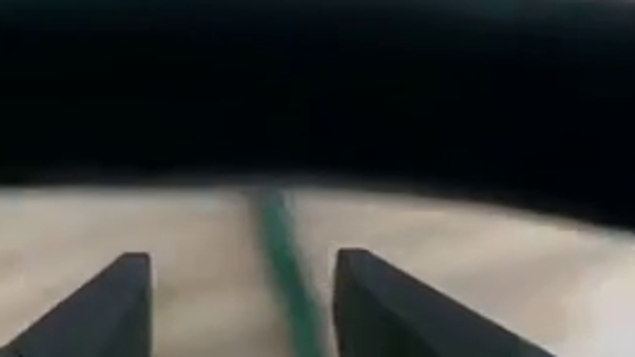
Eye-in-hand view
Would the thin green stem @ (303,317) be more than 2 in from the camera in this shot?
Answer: yes
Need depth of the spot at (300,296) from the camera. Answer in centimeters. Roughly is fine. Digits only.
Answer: 12
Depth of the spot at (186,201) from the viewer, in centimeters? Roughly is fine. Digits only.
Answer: 12
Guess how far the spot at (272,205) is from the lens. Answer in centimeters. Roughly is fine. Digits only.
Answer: 12
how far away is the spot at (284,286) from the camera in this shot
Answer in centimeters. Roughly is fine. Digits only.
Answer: 12
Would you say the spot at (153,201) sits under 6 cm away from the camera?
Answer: no
